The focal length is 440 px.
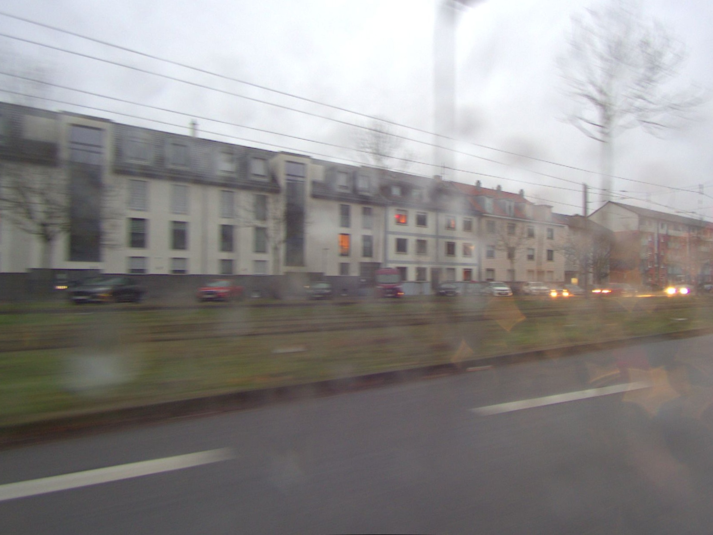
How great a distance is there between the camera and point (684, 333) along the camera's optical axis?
433 inches

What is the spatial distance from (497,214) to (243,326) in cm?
5150

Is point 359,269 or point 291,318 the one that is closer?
point 291,318

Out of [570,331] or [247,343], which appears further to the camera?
[570,331]

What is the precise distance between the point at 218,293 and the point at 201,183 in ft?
45.6

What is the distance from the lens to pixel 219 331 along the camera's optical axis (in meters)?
8.71

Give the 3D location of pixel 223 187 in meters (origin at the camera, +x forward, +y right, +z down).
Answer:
(38.16, -11.21, -6.58)

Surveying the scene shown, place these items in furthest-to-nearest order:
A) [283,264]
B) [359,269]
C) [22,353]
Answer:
[359,269], [283,264], [22,353]

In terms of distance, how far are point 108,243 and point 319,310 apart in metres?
24.4

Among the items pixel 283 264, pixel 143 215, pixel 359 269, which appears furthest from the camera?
pixel 359 269

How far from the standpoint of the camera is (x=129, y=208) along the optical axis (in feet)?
112

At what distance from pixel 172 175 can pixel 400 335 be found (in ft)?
105

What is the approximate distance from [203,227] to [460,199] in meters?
32.0

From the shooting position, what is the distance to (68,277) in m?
32.5

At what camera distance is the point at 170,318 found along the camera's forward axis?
12.3 meters

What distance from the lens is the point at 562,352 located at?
316 inches

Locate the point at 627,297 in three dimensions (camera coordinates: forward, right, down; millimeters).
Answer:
(29336, 18799, 1991)

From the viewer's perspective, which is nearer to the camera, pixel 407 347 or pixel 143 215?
pixel 407 347

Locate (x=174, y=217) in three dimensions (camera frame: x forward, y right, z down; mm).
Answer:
(36116, -14495, -3827)

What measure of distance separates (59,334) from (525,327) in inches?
405

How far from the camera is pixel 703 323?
12.4 m

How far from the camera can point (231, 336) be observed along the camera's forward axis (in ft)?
28.7

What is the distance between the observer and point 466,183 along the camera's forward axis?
198ft
